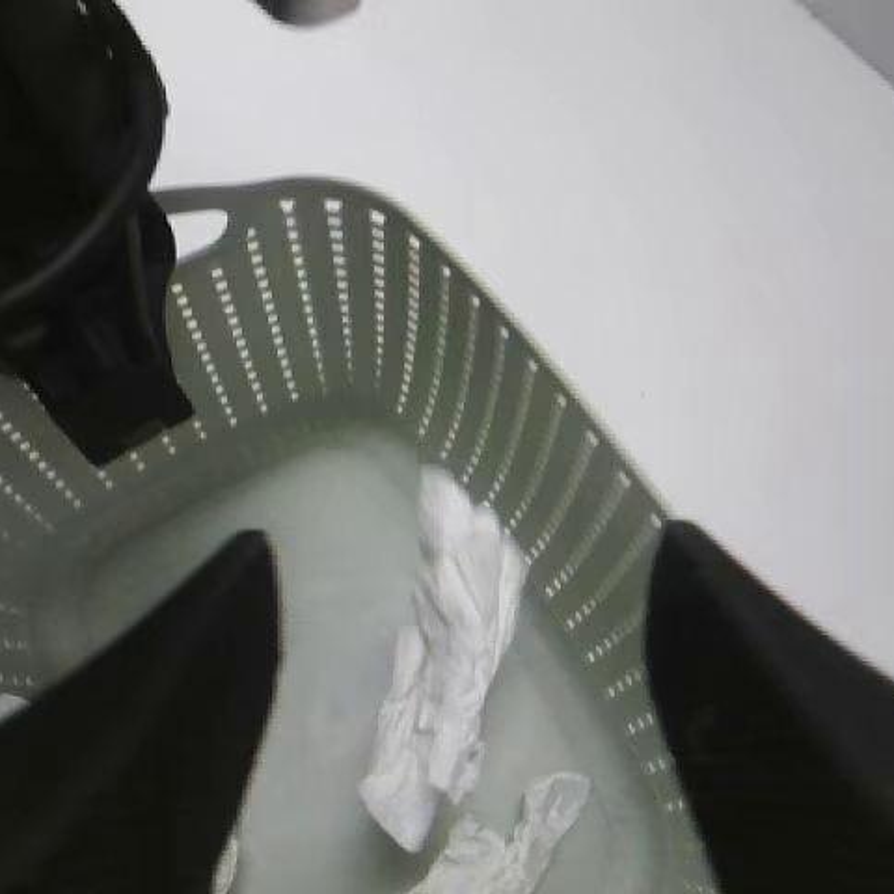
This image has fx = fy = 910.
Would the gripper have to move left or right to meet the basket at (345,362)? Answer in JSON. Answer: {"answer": "left"}
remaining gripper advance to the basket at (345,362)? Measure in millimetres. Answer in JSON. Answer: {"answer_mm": 196}
